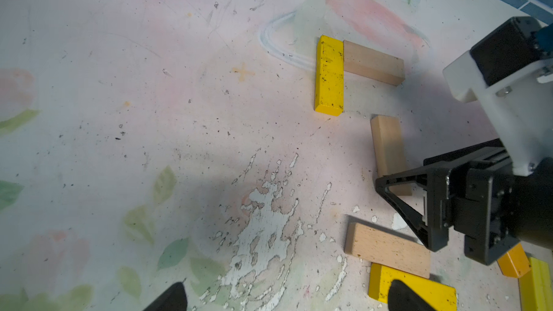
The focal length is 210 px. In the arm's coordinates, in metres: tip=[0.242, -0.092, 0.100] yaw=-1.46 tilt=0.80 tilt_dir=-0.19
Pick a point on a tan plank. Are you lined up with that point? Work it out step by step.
Tan plank: at (374, 63)
Going straight down, the gripper lands at: (256, 259)
Offset right in the image: about 0.138 m
Offset up in the image: about 0.211 m
Image right, in the arm's axes = (cos(yaw), sin(yaw)) = (cos(-1.46), sin(-1.46)) = (0.111, -0.994)
Image up, in the arm's axes = (-sin(yaw), cos(yaw)) = (0.994, 0.111)
Move = offset right * image right + offset up * image up = 0.138 * (0.111, -0.994) + 0.211 * (0.994, 0.111) = (0.225, -0.114) m
Target = tip + move = (0.242, -0.092) + (0.225, -0.114) = (0.467, -0.206) m
Distance to move = sqrt(0.225^2 + (-0.114)^2) = 0.252 m
Lined up (within 0.02 m)? 0.252 >= 0.02, so no
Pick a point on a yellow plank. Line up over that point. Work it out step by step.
Yellow plank: at (328, 75)
Going straight down, the gripper lands at: (256, 259)
Offset right in the image: about 0.073 m
Offset up in the image: about 0.180 m
Image right, in the arm's axes = (cos(yaw), sin(yaw)) = (cos(-1.46), sin(-1.46)) = (0.111, -0.994)
Image up, in the arm's axes = (-sin(yaw), cos(yaw)) = (0.994, 0.111)
Move = offset right * image right + offset up * image up = 0.073 * (0.111, -0.994) + 0.180 * (0.994, 0.111) = (0.187, -0.053) m
Target = tip + move = (0.242, -0.092) + (0.187, -0.053) = (0.429, -0.145) m
Distance to move = sqrt(0.187^2 + (-0.053)^2) = 0.194 m
Lined up already (within 0.02 m)? 0.194 >= 0.02, so no
